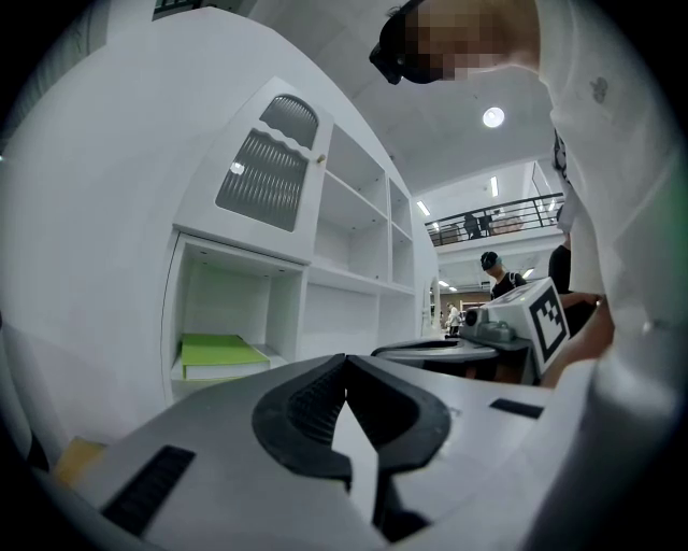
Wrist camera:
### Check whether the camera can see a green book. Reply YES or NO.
YES

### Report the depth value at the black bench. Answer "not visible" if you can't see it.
not visible

